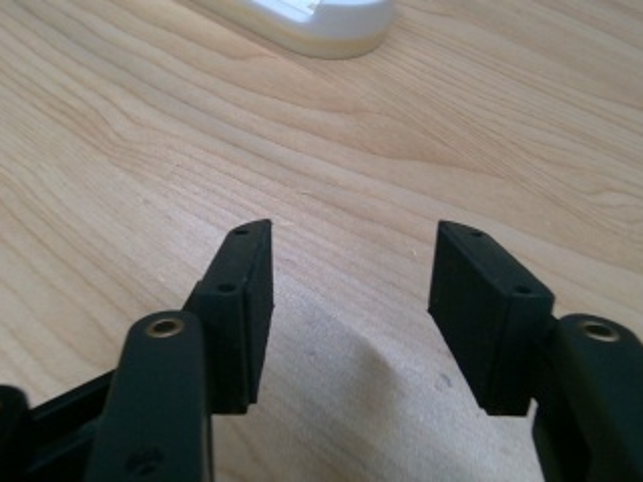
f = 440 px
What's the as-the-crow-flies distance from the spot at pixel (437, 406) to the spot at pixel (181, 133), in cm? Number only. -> 12.6
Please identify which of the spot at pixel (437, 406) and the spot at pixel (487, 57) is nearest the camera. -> spot at pixel (437, 406)
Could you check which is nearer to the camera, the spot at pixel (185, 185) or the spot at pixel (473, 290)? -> spot at pixel (473, 290)
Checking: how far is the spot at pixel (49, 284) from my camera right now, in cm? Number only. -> 12.2
